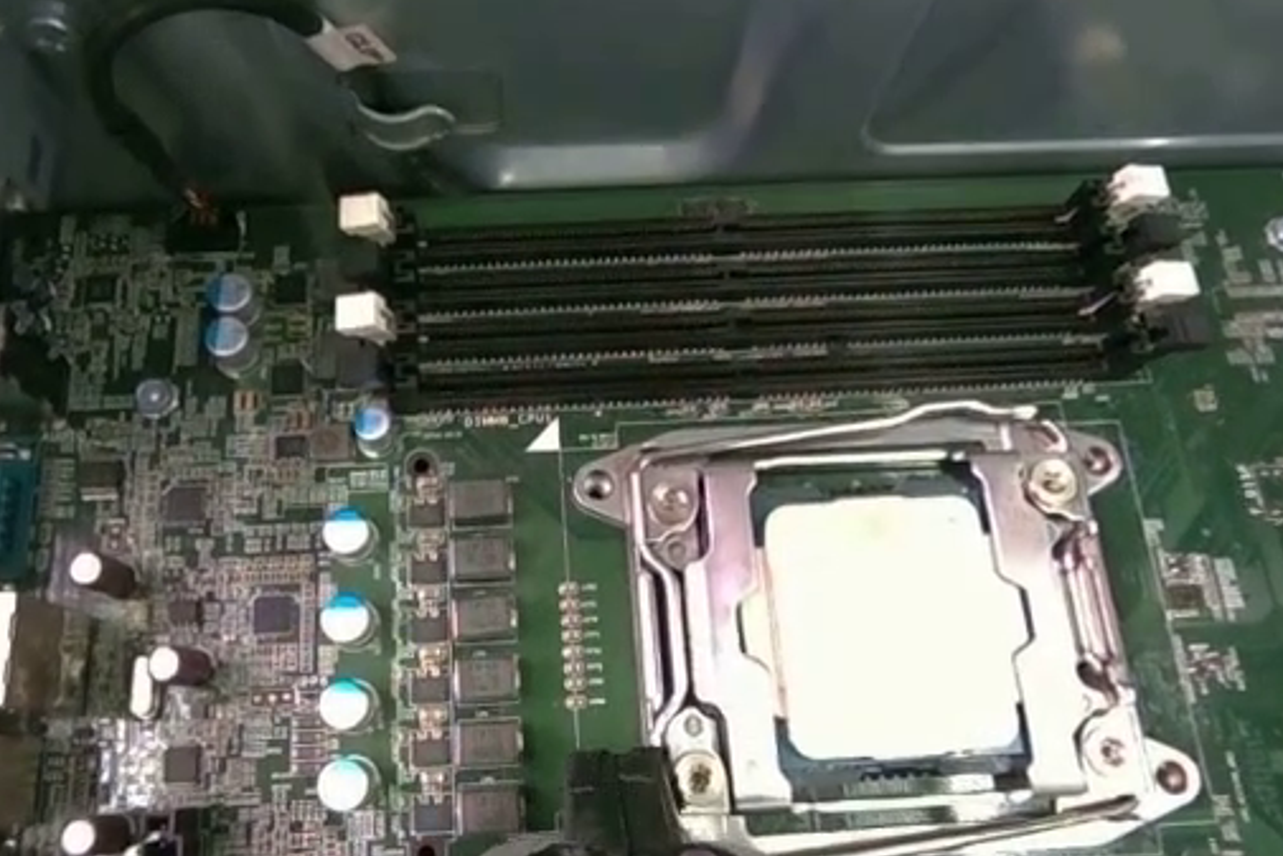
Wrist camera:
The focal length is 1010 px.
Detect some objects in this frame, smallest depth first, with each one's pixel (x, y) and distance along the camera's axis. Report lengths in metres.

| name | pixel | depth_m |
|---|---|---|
| silver cylindrical capacitor | [346, 783] | 0.162 |
| silver cylindrical capacitor | [166, 664] | 0.164 |
| silver cylindrical capacitor | [344, 704] | 0.166 |
| silver cylindrical capacitor | [97, 570] | 0.169 |
| silver cylindrical capacitor | [346, 621] | 0.170 |
| silver cylindrical capacitor | [349, 534] | 0.175 |
| silver cylindrical capacitor | [372, 425] | 0.182 |
| silver cylindrical capacitor | [229, 344] | 0.187 |
| black RAM slot | [425, 387] | 0.188 |
| silver cylindrical capacitor | [235, 293] | 0.191 |
| black RAM slot | [732, 280] | 0.198 |
| black RAM slot | [999, 224] | 0.203 |

